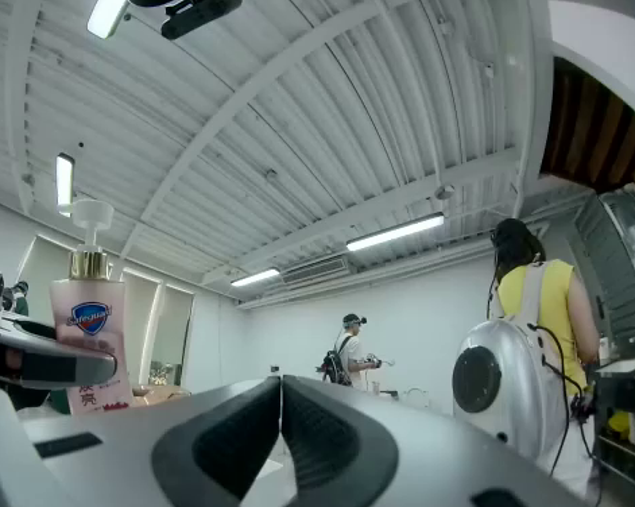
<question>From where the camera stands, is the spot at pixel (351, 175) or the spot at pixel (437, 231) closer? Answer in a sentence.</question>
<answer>Of the spot at pixel (351, 175) and the spot at pixel (437, 231), the lower depth value goes to the spot at pixel (351, 175).</answer>
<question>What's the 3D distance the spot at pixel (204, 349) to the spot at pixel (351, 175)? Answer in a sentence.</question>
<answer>Going straight from the spot at pixel (204, 349) to the spot at pixel (351, 175) covers 14.9 ft.</answer>
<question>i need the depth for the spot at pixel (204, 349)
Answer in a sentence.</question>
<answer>The camera depth at the spot at pixel (204, 349) is 12.7 ft.</answer>
